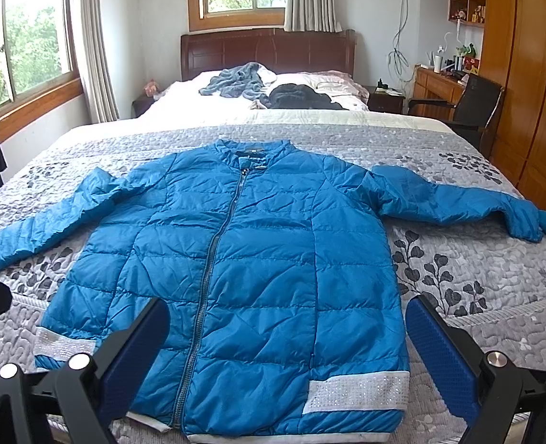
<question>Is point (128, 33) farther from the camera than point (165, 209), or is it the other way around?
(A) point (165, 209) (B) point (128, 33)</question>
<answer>(B)</answer>
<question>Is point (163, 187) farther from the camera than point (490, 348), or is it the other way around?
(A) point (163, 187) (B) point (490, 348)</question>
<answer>(A)</answer>
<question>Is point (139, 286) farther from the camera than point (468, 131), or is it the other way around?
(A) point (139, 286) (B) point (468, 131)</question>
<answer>(B)</answer>
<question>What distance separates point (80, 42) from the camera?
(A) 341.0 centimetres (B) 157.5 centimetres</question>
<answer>(B)</answer>
